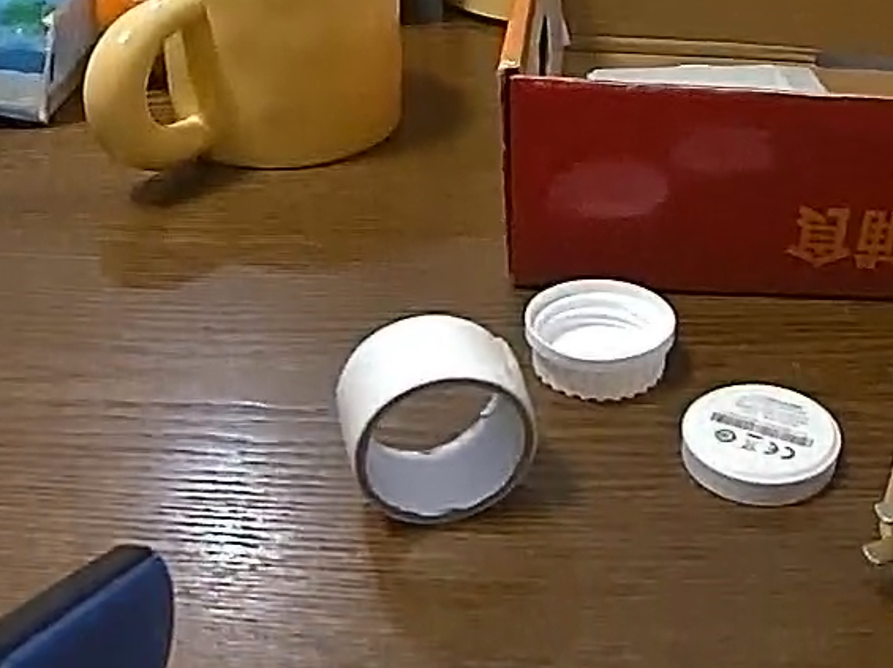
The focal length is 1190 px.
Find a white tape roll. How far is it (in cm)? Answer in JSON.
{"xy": [433, 439], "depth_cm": 28.8}
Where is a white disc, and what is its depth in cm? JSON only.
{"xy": [762, 446], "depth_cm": 28.5}
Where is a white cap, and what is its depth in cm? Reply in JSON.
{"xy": [601, 337], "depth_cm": 32.1}
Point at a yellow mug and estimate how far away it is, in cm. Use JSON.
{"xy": [266, 67], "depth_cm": 41.8}
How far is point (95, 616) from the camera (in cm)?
11.4
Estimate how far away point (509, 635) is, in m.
0.24
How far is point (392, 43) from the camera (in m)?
0.45
